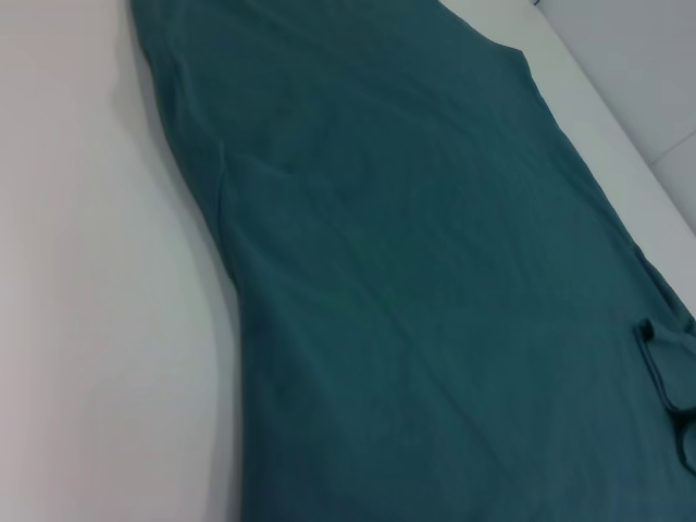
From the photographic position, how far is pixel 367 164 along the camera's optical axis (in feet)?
1.31

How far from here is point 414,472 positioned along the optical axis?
26.6 cm

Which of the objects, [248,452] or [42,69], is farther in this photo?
[42,69]

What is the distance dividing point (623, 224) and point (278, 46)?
16.20 inches

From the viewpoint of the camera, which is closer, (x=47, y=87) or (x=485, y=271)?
(x=47, y=87)

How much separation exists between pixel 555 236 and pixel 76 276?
0.41 m

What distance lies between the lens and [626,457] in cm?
39.4

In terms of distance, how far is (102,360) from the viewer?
215 millimetres

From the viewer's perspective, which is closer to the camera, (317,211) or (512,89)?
(317,211)

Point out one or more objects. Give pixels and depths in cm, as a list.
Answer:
- shirt (436,303): 35.5 cm

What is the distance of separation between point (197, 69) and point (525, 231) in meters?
0.28

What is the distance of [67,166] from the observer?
0.25 meters

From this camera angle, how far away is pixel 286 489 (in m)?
0.22

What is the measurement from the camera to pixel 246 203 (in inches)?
11.44

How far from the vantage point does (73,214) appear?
240 millimetres

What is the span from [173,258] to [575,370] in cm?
27.4

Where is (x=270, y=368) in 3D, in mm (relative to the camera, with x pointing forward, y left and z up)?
(247, 26, -38)

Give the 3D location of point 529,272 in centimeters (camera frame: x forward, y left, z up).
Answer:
(46.0, -13.0, -0.4)
